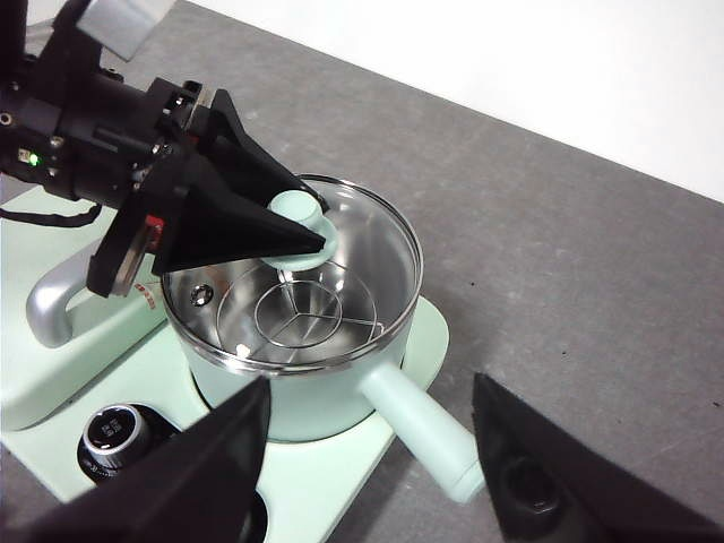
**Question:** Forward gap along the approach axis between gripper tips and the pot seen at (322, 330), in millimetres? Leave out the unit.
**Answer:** 206

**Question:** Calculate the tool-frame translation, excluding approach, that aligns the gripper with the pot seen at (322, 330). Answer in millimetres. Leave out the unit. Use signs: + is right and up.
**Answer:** -33, -94

